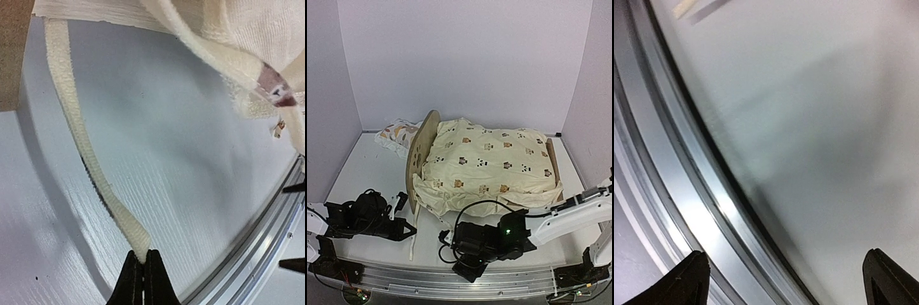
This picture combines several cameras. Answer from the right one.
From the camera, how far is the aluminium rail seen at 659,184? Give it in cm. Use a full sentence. The range from the camera to the aluminium rail seen at 659,184 is 13.5 cm.
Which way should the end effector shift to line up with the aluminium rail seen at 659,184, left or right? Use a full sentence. From the hand's current position, the aluminium rail seen at 659,184 is to the left.
